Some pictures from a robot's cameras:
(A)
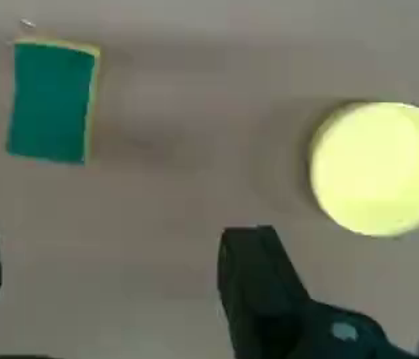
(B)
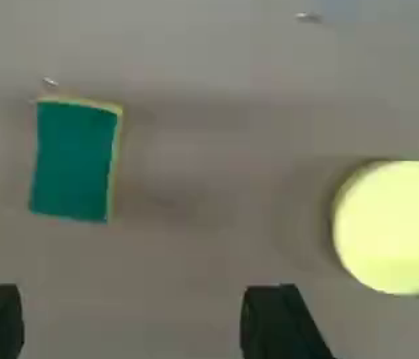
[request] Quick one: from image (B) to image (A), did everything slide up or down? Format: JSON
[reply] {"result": "up"}
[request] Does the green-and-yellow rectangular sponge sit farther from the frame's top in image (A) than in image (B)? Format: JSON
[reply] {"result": "no"}
